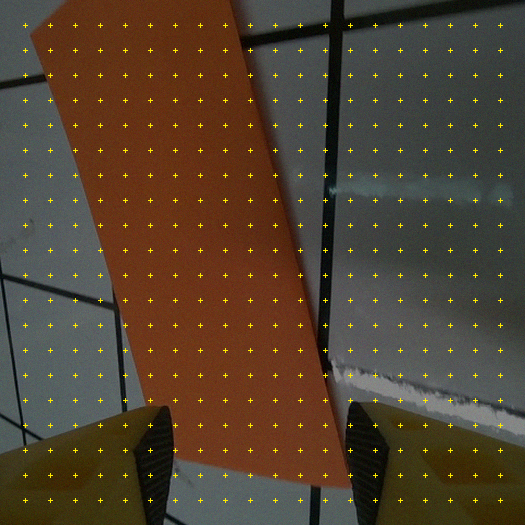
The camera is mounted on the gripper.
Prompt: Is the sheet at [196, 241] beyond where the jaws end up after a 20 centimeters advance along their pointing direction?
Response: No

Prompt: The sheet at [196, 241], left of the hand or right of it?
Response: left

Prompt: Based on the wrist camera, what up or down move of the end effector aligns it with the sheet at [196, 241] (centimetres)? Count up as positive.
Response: 0.9

